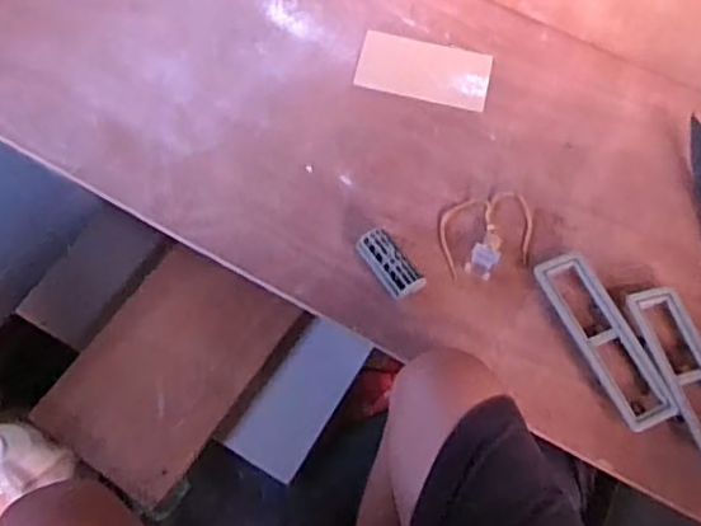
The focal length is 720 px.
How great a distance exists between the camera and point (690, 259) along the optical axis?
85.2cm

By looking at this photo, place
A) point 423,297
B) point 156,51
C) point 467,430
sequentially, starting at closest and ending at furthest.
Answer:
point 467,430 < point 423,297 < point 156,51

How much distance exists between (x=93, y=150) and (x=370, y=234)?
13.96 inches

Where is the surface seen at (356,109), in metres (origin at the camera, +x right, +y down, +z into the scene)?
(0.007, -0.201, 0.944)

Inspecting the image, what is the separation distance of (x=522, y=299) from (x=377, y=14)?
0.46 m

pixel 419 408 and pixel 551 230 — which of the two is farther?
pixel 551 230

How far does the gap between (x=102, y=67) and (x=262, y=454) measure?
1.762ft

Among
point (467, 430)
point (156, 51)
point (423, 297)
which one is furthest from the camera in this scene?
point (156, 51)

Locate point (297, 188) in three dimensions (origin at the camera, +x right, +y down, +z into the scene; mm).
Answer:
(-65, -91, 886)

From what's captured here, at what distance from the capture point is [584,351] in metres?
0.79

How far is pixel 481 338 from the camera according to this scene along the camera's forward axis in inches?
31.84

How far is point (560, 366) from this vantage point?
785mm

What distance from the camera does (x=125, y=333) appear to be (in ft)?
2.99

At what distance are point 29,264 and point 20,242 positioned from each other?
3.0 centimetres

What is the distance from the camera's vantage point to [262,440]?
0.87 m

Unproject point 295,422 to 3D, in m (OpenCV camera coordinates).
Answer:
(-0.068, 0.195, 0.881)

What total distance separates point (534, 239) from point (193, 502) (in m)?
0.57

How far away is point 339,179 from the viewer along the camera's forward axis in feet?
2.94

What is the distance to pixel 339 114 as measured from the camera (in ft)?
3.08

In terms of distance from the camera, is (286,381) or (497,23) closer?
(286,381)

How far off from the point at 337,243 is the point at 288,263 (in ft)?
0.21

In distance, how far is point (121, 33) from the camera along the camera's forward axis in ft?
3.20
